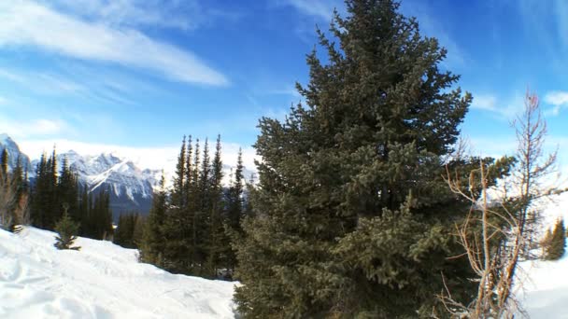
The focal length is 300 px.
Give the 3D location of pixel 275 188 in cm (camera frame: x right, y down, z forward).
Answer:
(-26, 85, 859)

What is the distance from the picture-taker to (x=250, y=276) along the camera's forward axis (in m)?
8.29

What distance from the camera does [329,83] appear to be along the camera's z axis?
802 cm

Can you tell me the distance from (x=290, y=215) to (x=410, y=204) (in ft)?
9.92

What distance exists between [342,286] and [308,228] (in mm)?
1581

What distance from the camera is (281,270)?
6.68 metres

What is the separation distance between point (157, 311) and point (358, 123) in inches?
297

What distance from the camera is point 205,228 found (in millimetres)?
29484

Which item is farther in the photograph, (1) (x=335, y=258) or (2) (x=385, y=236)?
(1) (x=335, y=258)

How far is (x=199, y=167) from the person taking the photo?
33625 millimetres

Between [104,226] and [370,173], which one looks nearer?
[370,173]

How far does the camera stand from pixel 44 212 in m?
51.2

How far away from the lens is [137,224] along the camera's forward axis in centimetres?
5816

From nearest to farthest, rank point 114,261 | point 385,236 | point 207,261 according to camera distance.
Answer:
point 385,236 → point 114,261 → point 207,261

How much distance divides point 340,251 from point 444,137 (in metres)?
4.01

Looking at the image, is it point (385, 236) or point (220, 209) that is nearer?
point (385, 236)

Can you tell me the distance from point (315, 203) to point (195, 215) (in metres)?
23.1

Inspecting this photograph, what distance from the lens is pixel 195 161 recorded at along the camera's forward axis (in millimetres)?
34750

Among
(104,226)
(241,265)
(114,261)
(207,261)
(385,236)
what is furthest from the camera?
(104,226)

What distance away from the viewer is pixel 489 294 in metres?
3.56

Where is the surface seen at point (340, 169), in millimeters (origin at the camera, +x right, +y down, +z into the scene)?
(1365, 237, 7137)

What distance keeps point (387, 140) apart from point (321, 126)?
1746mm

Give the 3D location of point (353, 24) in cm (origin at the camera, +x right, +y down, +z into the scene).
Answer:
(197, -383, 838)
